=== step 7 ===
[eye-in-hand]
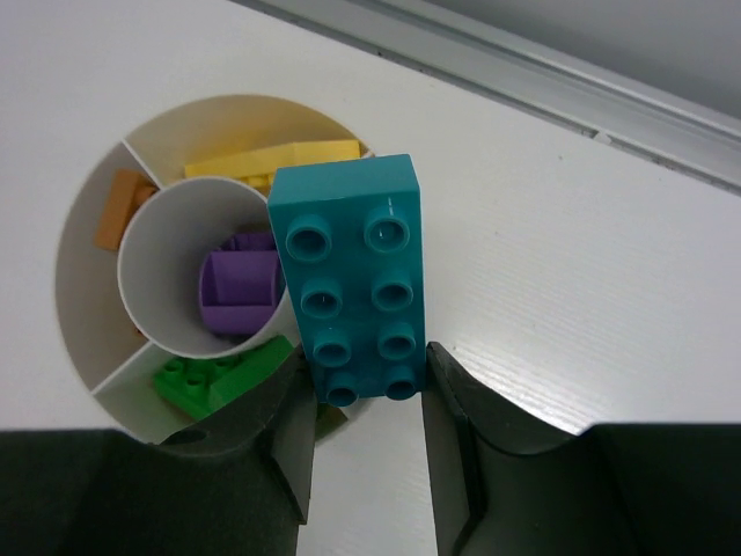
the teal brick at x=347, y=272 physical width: 3.1 centimeters.
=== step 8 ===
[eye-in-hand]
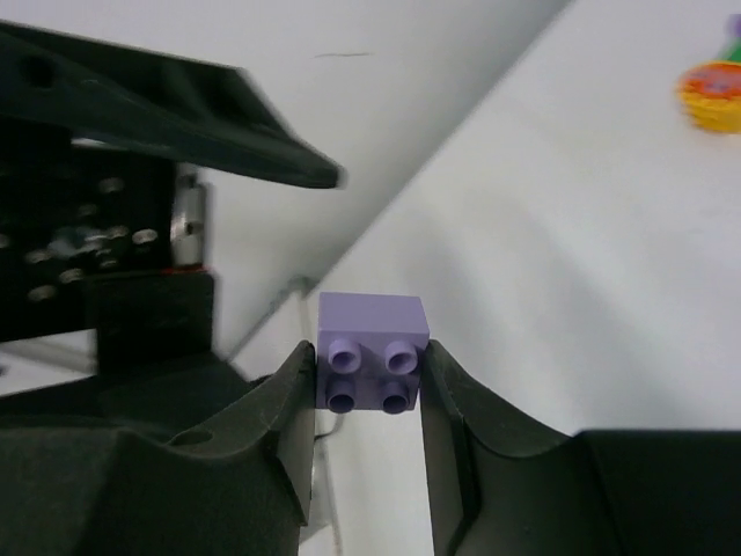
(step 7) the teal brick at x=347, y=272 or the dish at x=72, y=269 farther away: The dish.
